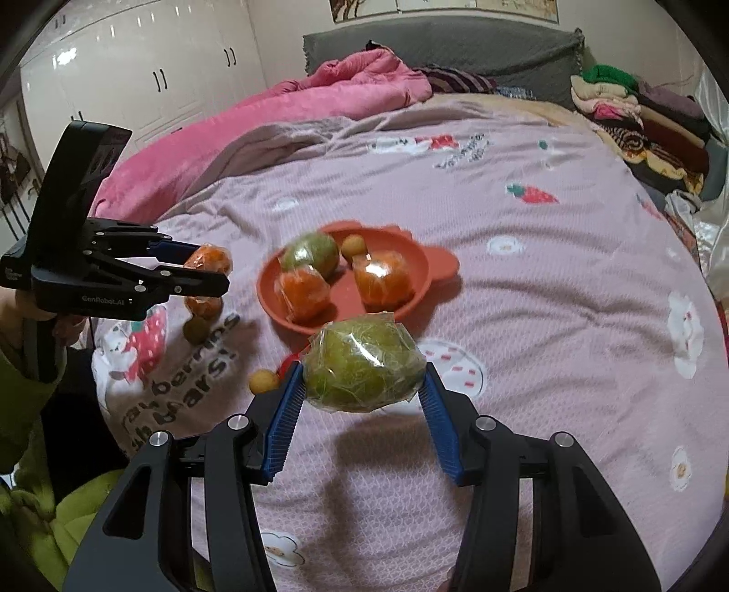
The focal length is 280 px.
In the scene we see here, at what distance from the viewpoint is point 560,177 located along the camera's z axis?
33.0cm

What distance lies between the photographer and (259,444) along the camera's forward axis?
69 mm

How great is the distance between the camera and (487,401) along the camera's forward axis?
148 millimetres

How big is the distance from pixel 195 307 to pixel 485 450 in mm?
256

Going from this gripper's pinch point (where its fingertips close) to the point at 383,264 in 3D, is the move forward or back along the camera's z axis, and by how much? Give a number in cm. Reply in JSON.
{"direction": "forward", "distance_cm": 6.7}

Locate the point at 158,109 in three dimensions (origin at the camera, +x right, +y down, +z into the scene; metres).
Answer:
(-1.697, -1.597, 1.437)

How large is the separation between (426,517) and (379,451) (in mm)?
47

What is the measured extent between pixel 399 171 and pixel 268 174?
9.01 inches

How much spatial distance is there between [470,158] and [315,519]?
494 millimetres

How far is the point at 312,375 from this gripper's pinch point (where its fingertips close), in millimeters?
32

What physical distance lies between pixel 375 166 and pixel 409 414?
35.7cm

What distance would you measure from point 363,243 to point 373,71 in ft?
4.967

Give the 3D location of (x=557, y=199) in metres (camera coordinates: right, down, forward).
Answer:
(0.255, -0.131, 0.280)

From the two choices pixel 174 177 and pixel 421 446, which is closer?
pixel 421 446

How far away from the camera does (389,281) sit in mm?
191

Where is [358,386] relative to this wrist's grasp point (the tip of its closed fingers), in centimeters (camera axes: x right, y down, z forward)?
(-0.2, -0.5, -3.1)

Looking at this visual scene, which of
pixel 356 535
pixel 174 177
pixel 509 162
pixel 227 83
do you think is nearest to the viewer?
pixel 356 535

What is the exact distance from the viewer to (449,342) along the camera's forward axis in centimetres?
17.9

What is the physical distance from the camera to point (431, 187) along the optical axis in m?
0.328

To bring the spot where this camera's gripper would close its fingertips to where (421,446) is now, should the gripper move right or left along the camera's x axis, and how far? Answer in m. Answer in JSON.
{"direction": "right", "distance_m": 0.032}

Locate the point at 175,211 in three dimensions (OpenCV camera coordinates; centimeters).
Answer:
(-35.0, -16.8, 42.3)

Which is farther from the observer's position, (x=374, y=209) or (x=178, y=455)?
(x=374, y=209)

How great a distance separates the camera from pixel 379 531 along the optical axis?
0.109 m

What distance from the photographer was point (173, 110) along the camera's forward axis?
61.72 inches

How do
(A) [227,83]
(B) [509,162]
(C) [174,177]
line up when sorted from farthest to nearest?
(A) [227,83], (C) [174,177], (B) [509,162]

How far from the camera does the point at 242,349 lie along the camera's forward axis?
0.213m
